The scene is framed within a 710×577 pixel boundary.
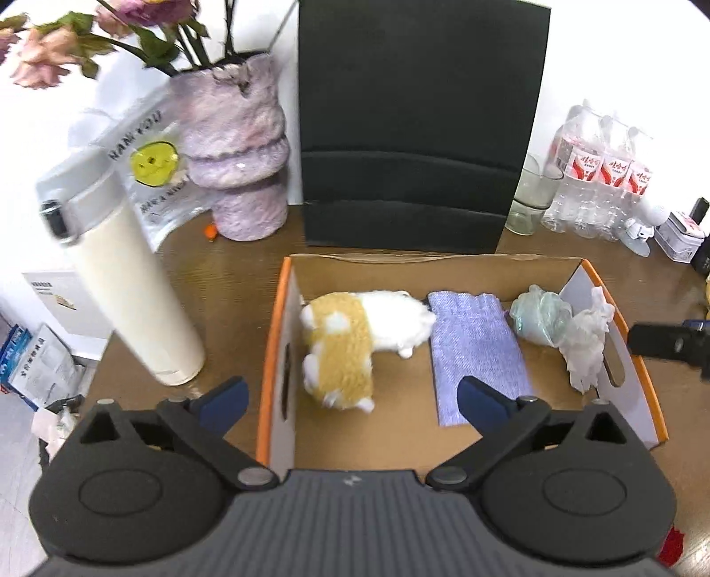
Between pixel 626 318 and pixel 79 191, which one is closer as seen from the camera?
pixel 79 191

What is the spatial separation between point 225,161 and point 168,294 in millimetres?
171

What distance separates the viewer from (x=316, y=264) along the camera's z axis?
0.310 metres

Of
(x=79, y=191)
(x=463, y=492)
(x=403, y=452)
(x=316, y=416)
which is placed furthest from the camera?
(x=316, y=416)

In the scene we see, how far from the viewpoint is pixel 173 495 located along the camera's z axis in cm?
4.7

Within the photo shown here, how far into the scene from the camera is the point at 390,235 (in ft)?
1.341

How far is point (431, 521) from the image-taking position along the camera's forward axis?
0.151 ft

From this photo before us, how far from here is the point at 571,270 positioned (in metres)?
0.320

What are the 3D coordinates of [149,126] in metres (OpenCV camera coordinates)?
(-0.267, -0.223, 0.328)

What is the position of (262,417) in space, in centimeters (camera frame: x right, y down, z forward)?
(-5.9, 7.8, 19.9)

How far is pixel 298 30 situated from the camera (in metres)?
0.239

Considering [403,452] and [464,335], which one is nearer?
[403,452]

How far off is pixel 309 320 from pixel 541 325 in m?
0.223

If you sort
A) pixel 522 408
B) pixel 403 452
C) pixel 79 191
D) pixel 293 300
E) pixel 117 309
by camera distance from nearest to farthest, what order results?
pixel 522 408, pixel 79 191, pixel 117 309, pixel 403 452, pixel 293 300

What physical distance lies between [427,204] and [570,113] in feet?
0.911

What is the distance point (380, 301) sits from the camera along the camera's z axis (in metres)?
0.293

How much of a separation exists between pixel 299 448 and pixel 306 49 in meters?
0.363

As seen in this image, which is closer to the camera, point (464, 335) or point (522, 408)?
point (522, 408)

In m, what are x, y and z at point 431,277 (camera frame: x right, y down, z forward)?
(0.077, -0.021, 0.328)

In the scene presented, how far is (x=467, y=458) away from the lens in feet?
0.214

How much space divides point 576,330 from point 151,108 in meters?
0.555

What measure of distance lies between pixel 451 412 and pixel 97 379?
0.374 m

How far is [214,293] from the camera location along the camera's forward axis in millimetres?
369
